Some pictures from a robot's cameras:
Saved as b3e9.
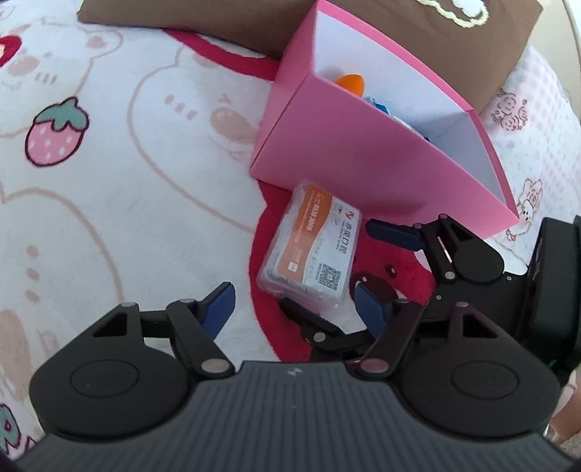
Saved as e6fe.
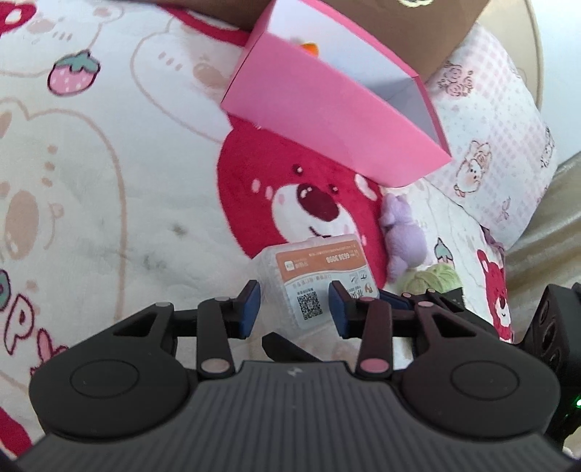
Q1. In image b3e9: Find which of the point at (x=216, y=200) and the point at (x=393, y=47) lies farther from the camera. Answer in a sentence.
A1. The farther one is the point at (x=393, y=47).

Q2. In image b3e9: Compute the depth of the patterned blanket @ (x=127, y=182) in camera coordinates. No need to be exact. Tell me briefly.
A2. Depth: 17cm.

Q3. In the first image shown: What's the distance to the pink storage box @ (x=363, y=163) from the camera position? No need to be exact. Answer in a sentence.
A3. Its depth is about 19cm.

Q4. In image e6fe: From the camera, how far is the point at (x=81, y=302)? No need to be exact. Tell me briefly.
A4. Around 13cm.

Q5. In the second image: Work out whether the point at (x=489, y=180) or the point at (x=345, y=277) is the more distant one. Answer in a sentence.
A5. That would be the point at (x=489, y=180).

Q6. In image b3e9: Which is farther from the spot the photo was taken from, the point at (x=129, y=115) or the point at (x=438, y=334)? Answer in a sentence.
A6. The point at (x=129, y=115) sits farther back.

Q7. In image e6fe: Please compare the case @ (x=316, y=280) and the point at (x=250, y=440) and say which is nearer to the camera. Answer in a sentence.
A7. The point at (x=250, y=440) is in front.

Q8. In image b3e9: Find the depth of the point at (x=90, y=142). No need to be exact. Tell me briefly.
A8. Roughly 16cm from the viewpoint.

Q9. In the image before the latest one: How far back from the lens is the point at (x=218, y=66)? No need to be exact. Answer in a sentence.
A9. I'd estimate 26cm.

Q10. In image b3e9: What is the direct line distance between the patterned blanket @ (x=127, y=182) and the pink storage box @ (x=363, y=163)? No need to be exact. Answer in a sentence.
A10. That's roughly 17cm.

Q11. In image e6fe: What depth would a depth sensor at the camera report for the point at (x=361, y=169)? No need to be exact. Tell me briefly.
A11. 35cm, roughly.

